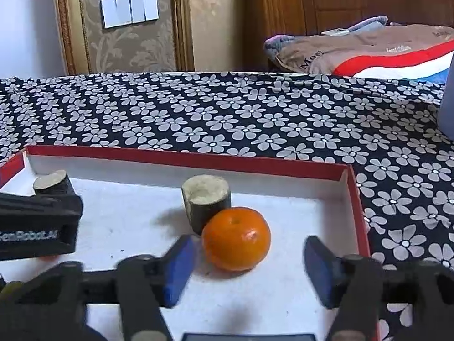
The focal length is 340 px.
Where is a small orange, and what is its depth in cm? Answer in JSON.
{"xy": [237, 237], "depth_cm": 20.5}
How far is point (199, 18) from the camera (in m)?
1.087
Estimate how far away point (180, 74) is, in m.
0.591
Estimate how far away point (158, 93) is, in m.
0.507
